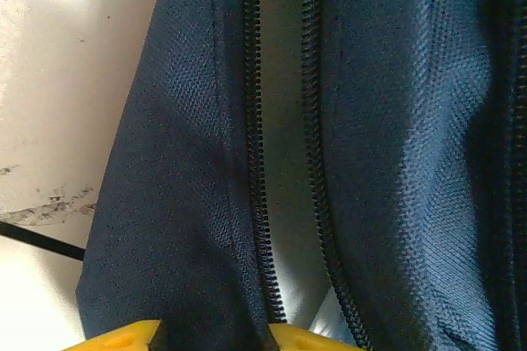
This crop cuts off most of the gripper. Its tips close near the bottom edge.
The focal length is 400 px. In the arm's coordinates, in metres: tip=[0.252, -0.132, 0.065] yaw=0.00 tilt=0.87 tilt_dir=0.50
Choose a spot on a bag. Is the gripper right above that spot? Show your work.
Bag: pixel (278, 196)
Where the gripper would land: (215, 342)
Gap right in the image ≈ 0.088 m
Gap up in the image ≈ 0.027 m
Image right, in the arm's axes = (cos(yaw), sin(yaw)) = (cos(0.00), sin(0.00)) = (1.000, 0.000)
Image up, in the arm's axes = (-sin(yaw), cos(yaw)) = (0.000, 1.000)
Move = gap right · image right + gap up · image up = 0.088 · (1.000, 0.000) + 0.027 · (0.000, 1.000) = (0.088, 0.027) m
New position = tip + move = (0.252, -0.132) + (0.088, 0.027) = (0.340, -0.105) m
Length of the move = √(0.088² + 0.027²) = 0.092 m
Lined up (within 0.02 m)? 0.092 ≥ 0.02, so no
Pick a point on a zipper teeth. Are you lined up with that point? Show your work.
Zipper teeth: pixel (254, 165)
Where the gripper would land: (215, 342)
Gap right in the image ≈ 0.013 m
Gap up in the image ≈ 0.042 m
Image right, in the arm's axes = (cos(yaw), sin(yaw)) = (cos(0.00), sin(0.00)) = (1.000, 0.000)
Image up, in the arm's axes = (-sin(yaw), cos(yaw)) = (0.000, 1.000)
Move = gap right · image right + gap up · image up = 0.013 · (1.000, 0.000) + 0.042 · (0.000, 1.000) = (0.013, 0.042) m
New position = tip + move = (0.252, -0.132) + (0.013, 0.042) = (0.265, -0.090) m
Length of the move = √(0.013² + 0.042²) = 0.044 m
Lined up (within 0.02 m)? 0.044 ≥ 0.02, so no
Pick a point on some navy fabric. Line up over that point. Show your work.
Navy fabric: pixel (172, 250)
Where the gripper would land: (215, 342)
Gap right in the image ≈ -0.002 m
Gap up in the image ≈ 0.021 m
Image right, in the arm's axes = (cos(yaw), sin(yaw)) = (cos(0.00), sin(0.00)) = (1.000, 0.000)
Image up, in the arm's axes = (-sin(yaw), cos(yaw)) = (0.000, 1.000)
Move = gap right · image right + gap up · image up = -0.002 · (1.000, 0.000) + 0.021 · (0.000, 1.000) = (-0.002, 0.021) m
New position = tip + move = (0.252, -0.132) + (-0.002, 0.021) = (0.250, -0.111) m
Length of the move = √((-0.002)² + 0.021²) = 0.021 m
Lined up to begin with (within 0.02 m)? 0.021 ≥ 0.02, so no
